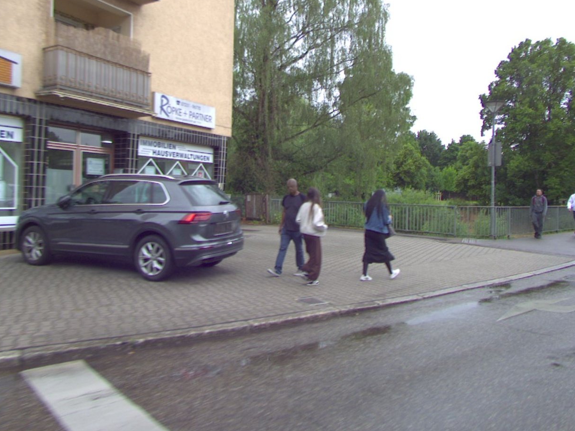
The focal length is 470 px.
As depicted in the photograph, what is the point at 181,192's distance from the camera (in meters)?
7.23

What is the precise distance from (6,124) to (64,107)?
125cm

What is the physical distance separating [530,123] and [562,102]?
4.53 metres

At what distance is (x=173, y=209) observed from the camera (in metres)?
7.11

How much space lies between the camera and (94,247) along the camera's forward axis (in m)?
7.65

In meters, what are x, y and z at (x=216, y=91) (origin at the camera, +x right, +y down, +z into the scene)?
(-2.29, -3.82, 14.66)

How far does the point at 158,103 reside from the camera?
40.4 ft

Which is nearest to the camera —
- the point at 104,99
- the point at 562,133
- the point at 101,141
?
the point at 104,99

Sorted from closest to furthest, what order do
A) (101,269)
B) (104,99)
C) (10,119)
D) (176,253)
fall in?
(176,253) → (101,269) → (10,119) → (104,99)

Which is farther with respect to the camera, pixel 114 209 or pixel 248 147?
pixel 248 147

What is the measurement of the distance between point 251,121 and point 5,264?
19626 millimetres

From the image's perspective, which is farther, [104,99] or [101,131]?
[101,131]

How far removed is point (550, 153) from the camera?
54.8 metres

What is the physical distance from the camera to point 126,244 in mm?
7256

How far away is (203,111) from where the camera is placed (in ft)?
46.1

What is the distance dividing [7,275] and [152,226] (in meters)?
2.49

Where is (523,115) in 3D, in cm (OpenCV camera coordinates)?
(2689, -1109, 5480)

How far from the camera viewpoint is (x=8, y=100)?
8.95m

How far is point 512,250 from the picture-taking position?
1246cm

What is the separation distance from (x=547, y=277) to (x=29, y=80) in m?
10.9

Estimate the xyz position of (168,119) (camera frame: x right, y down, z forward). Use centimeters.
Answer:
(-335, -260, 1283)

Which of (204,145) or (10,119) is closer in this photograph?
(10,119)

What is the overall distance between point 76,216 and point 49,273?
38.4 inches
